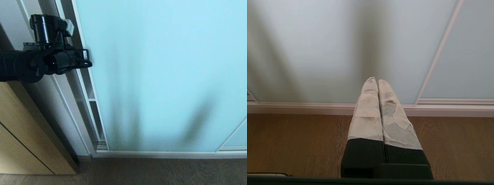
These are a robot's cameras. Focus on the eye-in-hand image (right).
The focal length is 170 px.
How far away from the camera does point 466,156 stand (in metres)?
0.884

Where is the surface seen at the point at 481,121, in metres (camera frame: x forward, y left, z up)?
(1.013, -0.654, -0.175)

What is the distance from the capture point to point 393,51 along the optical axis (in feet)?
2.112

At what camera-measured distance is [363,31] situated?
0.571m

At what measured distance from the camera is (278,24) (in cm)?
53.5

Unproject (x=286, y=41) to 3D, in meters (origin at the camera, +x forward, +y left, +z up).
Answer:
(0.586, 0.308, 0.187)

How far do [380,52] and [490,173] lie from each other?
0.812 meters

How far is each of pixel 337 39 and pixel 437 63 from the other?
417mm

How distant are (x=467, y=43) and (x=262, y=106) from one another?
1017 millimetres

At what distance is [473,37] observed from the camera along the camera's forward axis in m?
0.613

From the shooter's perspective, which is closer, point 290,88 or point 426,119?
point 290,88

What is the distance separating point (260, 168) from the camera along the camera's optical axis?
0.736 m

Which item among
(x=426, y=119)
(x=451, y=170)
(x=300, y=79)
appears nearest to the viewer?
(x=300, y=79)

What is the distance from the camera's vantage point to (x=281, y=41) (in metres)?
0.583

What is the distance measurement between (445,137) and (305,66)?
0.813m

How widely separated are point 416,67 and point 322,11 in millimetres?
421

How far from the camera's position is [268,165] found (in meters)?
0.748

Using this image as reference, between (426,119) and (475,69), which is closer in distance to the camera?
(475,69)

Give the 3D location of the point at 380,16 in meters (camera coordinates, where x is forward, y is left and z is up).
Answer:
(0.532, -0.033, 0.242)

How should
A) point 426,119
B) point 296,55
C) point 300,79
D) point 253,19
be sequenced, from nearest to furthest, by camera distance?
point 253,19 → point 296,55 → point 300,79 → point 426,119

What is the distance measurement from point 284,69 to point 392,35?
47.0 centimetres

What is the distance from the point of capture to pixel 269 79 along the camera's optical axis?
735 millimetres
